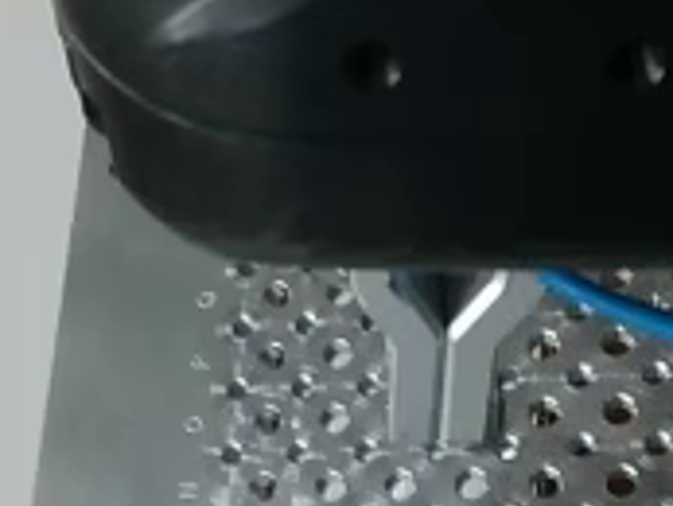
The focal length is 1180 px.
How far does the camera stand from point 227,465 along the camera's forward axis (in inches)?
13.43

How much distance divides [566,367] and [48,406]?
6.22 inches

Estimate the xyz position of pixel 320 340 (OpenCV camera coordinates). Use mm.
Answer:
(-5, 26, 350)

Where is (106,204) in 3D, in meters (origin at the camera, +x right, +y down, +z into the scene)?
(-0.075, -0.016, 0.392)

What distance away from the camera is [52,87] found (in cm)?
42.2

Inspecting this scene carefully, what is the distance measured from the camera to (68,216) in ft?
1.30

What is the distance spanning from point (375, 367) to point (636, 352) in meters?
0.07

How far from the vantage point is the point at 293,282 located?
361 mm

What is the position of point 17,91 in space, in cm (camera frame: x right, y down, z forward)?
(-11.3, -5.7, 42.5)

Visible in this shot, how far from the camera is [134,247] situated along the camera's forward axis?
1.251ft

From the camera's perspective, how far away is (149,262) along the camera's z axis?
0.38 meters

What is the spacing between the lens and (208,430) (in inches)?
13.66

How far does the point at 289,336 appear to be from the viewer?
353mm

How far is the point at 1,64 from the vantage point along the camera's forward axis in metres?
0.43
